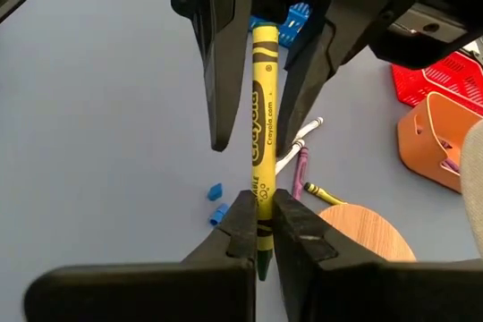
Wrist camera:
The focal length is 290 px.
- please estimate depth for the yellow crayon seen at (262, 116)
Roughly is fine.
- 99 millimetres
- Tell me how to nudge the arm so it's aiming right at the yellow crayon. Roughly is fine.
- left: 1 millimetre, up: 34 millimetres
